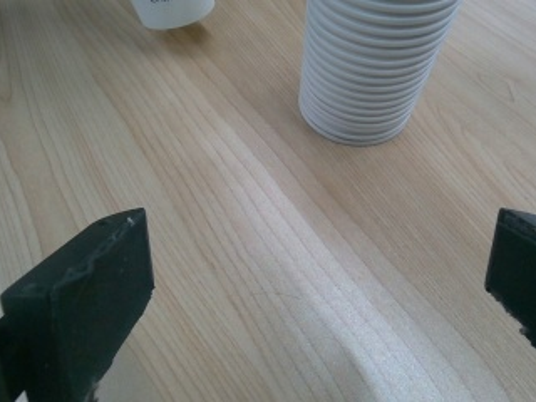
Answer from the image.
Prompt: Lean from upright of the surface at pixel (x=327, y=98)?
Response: 0°.

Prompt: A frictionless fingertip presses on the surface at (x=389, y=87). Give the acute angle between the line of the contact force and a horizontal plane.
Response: 0°.

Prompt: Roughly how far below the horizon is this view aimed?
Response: 59°.

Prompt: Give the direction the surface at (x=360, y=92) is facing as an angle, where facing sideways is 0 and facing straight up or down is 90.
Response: 0°.

